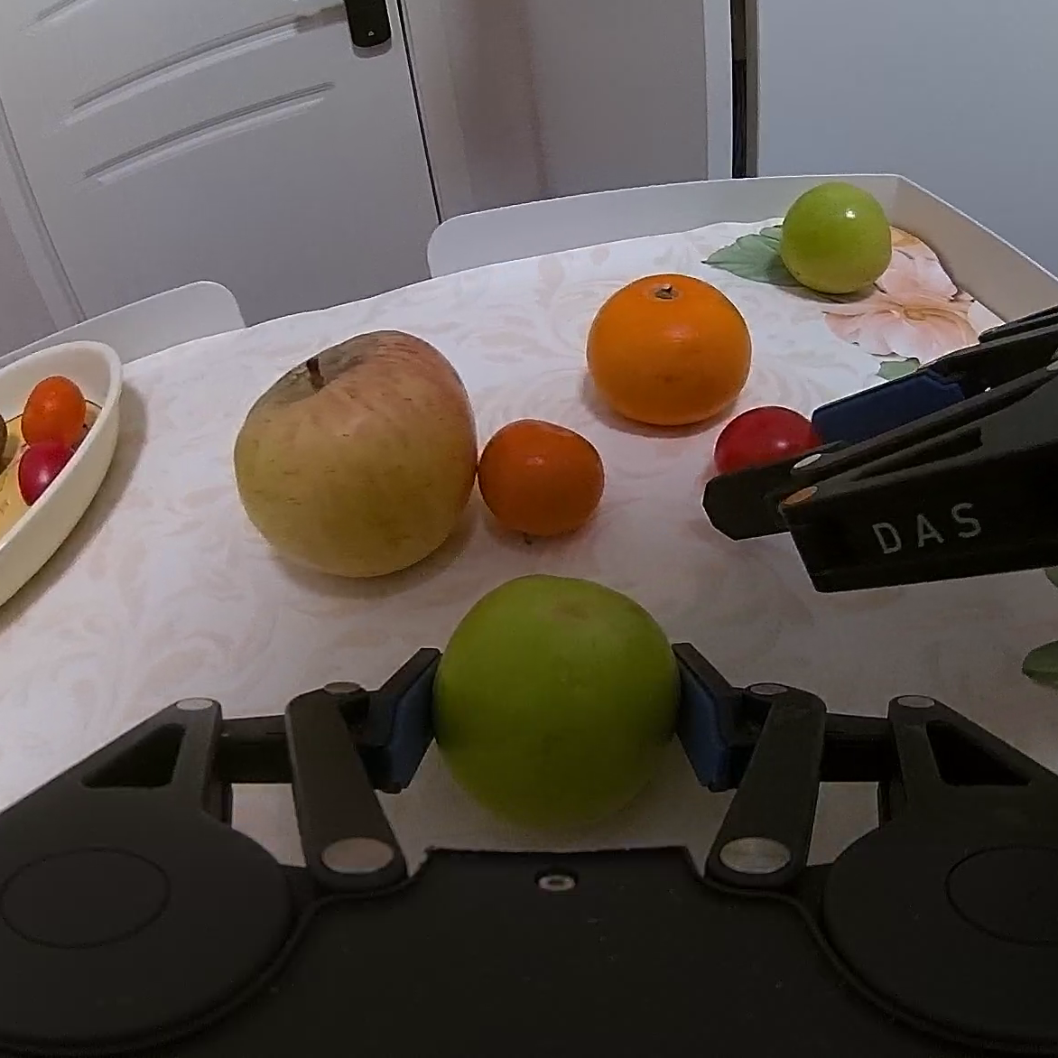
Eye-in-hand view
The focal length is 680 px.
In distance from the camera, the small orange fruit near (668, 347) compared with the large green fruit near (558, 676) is farther.
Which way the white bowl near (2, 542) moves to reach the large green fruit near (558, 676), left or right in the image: right.
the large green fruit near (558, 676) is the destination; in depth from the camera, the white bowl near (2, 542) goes closer
